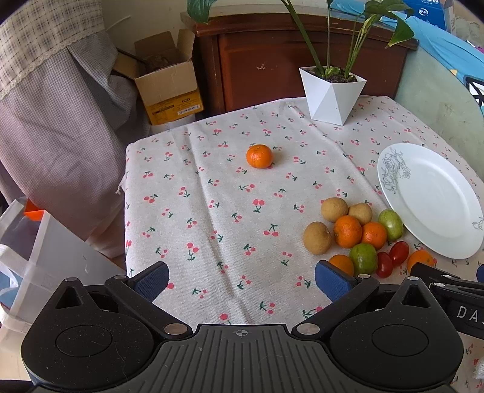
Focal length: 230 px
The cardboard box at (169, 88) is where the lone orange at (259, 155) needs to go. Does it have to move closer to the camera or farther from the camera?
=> farther
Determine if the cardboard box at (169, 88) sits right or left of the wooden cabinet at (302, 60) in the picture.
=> left
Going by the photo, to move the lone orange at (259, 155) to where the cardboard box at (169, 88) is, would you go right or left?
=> left
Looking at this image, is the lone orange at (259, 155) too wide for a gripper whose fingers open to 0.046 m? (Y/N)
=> N
